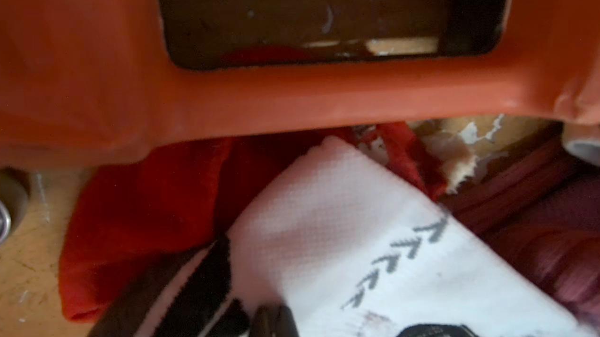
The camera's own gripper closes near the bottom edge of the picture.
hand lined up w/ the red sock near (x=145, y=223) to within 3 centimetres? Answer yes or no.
No
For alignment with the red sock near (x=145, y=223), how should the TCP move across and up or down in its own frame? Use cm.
left: 3.7; up: 2.6
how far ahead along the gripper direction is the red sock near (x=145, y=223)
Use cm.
1.1
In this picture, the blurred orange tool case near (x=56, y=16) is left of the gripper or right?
left
